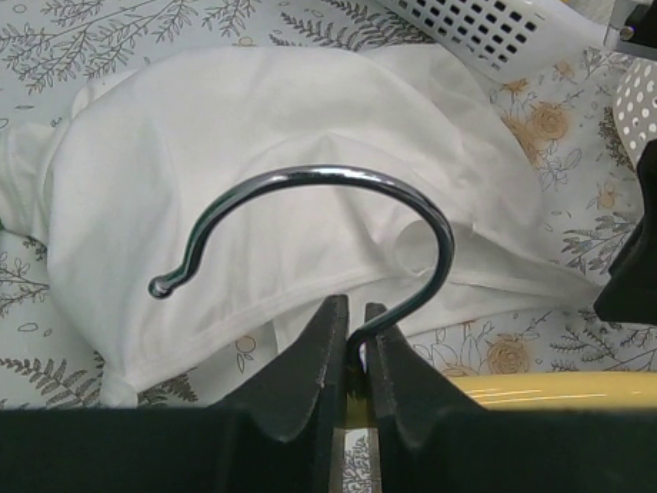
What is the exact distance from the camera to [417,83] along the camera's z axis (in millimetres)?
331

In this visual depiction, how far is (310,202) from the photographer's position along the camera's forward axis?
304mm

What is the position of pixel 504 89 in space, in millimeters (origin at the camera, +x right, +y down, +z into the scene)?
(123, -109, 383)

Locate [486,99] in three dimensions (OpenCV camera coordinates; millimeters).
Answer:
(101, -93, 350)

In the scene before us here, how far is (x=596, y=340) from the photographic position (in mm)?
339

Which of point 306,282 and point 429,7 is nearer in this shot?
point 306,282

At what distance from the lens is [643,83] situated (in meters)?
0.343

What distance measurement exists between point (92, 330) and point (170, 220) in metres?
0.060

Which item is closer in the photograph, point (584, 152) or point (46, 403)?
point (46, 403)

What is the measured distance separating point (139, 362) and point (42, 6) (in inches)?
8.77

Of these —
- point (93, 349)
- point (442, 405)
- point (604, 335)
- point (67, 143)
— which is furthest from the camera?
point (604, 335)

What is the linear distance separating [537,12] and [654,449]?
0.949 feet

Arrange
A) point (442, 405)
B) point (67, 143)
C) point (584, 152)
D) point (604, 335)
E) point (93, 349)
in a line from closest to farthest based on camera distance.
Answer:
point (442, 405)
point (67, 143)
point (93, 349)
point (604, 335)
point (584, 152)

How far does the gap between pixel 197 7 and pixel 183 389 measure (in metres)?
0.231

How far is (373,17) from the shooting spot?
1.242 feet

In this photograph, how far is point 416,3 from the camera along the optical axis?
348mm

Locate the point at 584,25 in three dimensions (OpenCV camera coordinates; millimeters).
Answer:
(128, -111, 271)

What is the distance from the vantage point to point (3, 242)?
0.945 ft

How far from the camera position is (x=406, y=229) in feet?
0.973

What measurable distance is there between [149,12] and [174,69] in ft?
0.233

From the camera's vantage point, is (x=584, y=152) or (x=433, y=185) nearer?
(x=433, y=185)

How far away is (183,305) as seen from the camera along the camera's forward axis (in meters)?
0.261

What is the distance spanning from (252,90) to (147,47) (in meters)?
0.075
